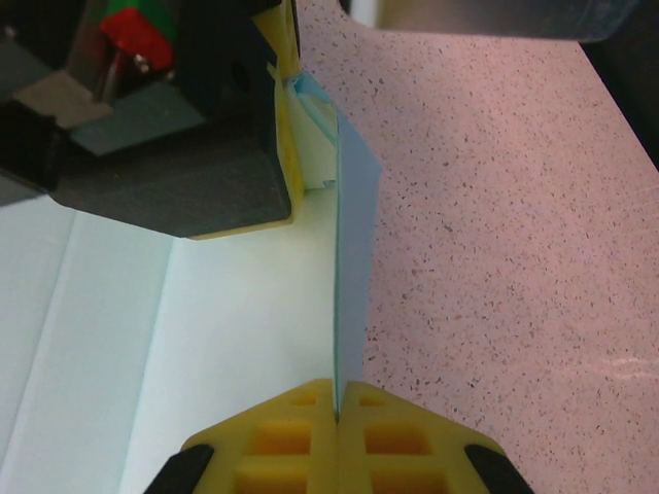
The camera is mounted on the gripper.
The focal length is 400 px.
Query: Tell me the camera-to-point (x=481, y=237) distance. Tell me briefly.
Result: Around 286 mm.
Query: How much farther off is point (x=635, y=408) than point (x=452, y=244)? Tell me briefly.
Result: 58 mm, approximately.
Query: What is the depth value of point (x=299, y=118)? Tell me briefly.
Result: 138 mm, roughly.
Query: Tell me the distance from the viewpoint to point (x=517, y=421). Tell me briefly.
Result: Around 269 mm.
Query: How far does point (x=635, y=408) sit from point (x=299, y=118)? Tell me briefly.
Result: 369 mm
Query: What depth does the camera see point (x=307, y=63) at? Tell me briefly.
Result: 246 mm.
